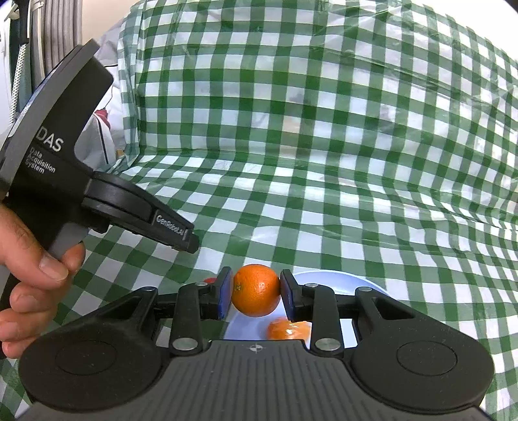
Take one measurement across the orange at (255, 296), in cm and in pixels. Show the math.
True span ≈ 3.1 cm
Endpoints: (253, 317), (259, 264)
Span in pixels = √((259 − 253)² + (317 − 264)²) = 53 px
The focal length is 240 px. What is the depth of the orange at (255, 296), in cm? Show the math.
Depth = focal length × true span / span in pixels = 240 × 3.1 / 53 = 14.0 cm
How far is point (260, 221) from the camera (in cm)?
34.5
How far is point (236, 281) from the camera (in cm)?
13.6
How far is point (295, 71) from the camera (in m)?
0.373
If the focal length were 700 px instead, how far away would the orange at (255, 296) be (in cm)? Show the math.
Depth = focal length × true span / span in pixels = 700 × 3.1 / 53 = 40.9 cm
